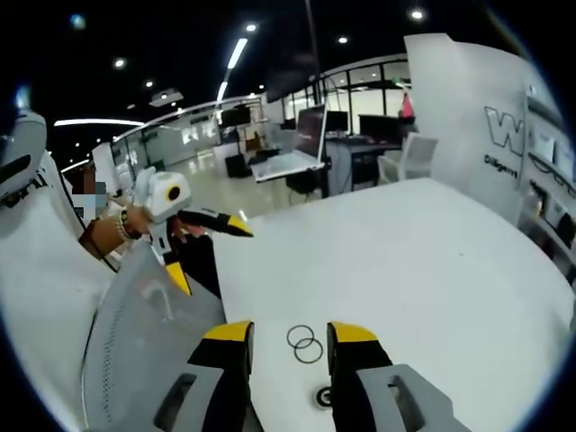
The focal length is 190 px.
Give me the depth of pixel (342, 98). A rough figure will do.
349 cm
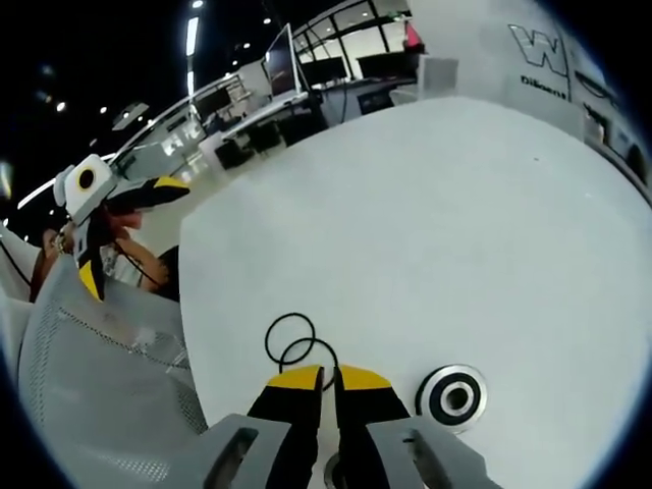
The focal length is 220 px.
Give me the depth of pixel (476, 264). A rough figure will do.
15 cm
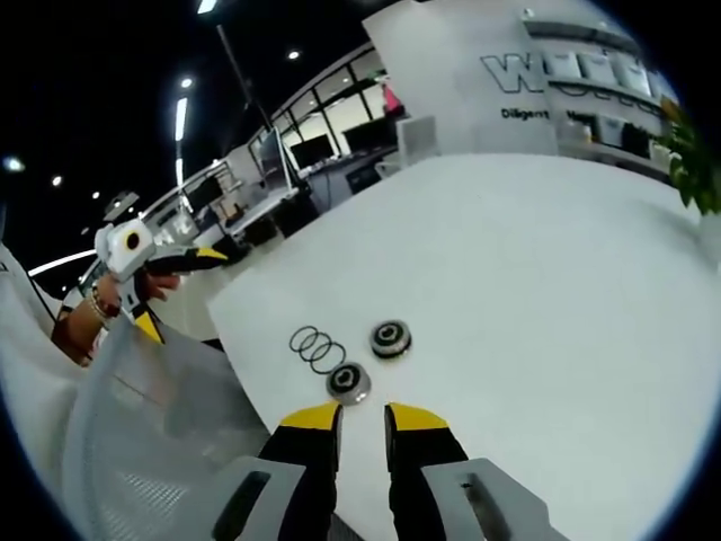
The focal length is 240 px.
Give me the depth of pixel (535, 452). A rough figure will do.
11 cm
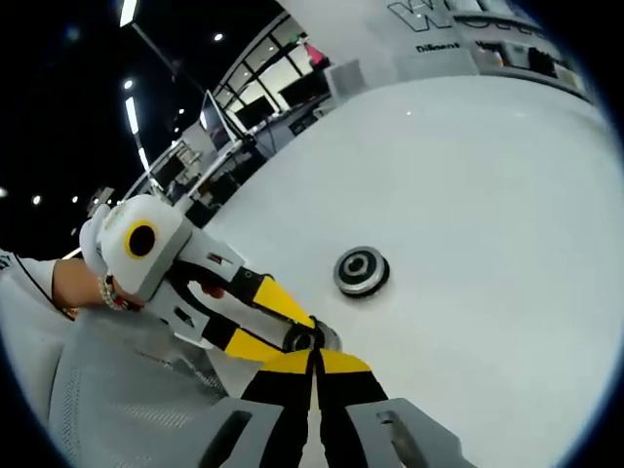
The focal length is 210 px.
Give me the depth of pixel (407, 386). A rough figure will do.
10 cm
